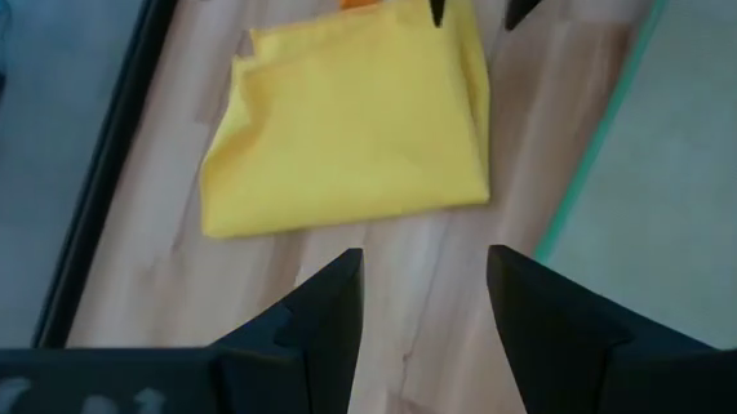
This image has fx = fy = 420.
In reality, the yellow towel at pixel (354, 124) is 203 mm wide.
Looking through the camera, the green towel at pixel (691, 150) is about 228 mm away.
